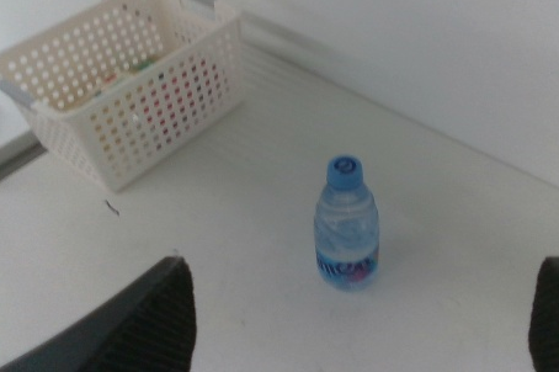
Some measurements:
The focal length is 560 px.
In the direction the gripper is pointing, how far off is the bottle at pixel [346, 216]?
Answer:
355 millimetres ahead.
